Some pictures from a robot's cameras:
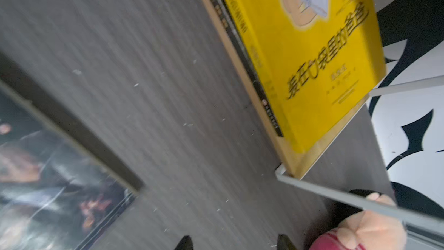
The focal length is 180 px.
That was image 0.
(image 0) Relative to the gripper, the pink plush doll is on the right.
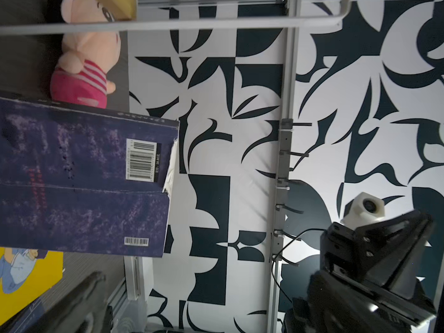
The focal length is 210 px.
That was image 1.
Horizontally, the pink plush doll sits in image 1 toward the left.
